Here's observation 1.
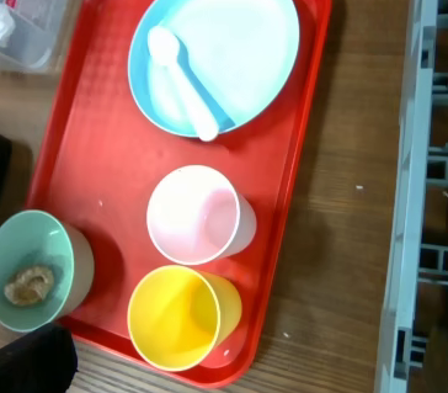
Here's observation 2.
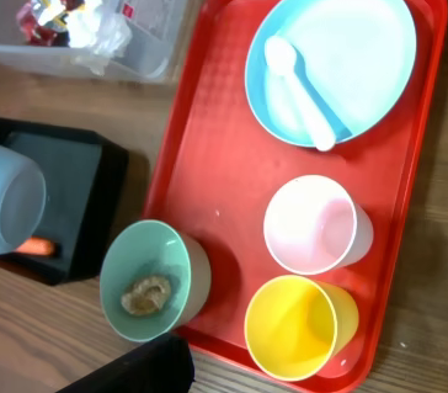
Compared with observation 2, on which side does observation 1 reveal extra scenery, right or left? right
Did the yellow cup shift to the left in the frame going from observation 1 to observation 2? no
